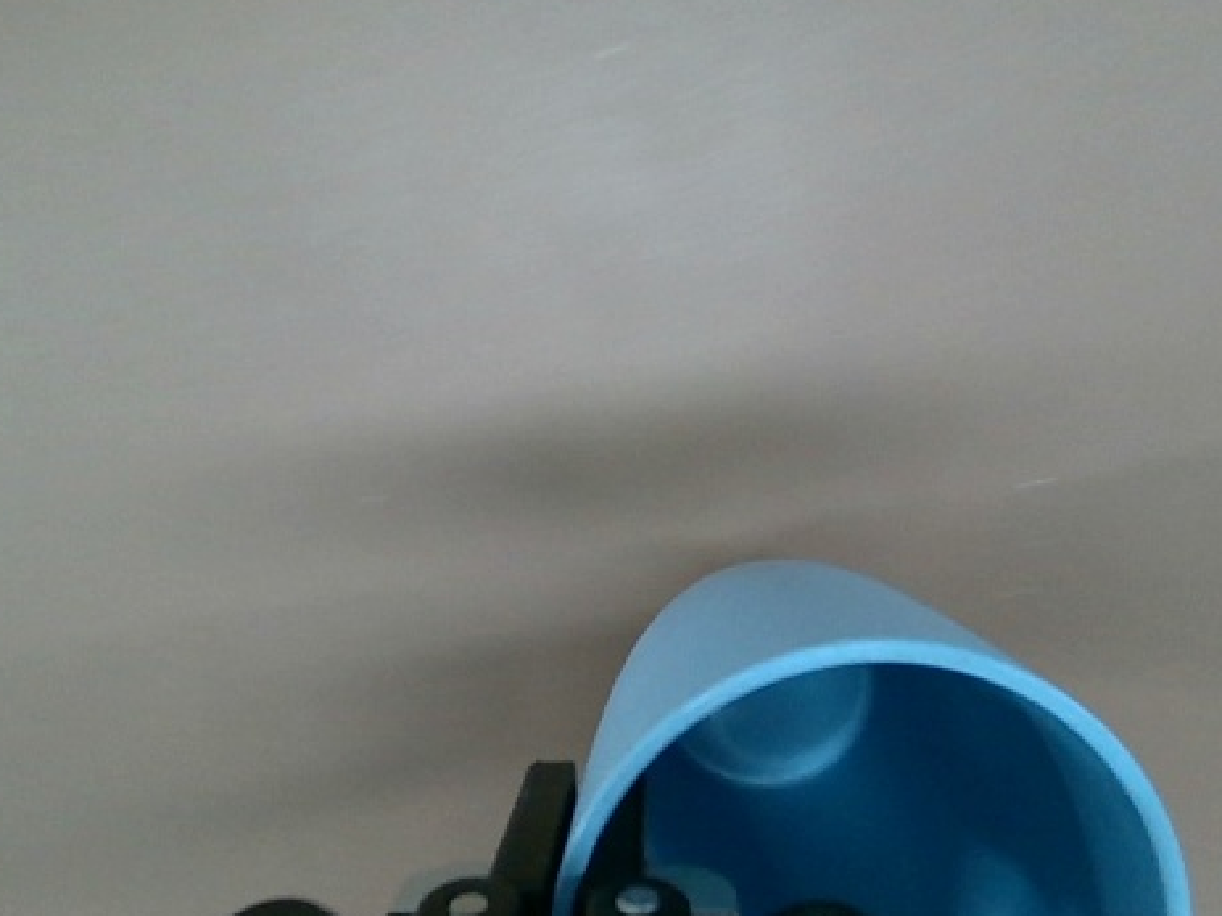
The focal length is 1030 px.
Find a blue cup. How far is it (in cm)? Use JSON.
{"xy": [827, 743], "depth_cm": 24.5}
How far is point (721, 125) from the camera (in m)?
0.291
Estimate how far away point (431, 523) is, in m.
0.309
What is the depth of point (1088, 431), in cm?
30.5
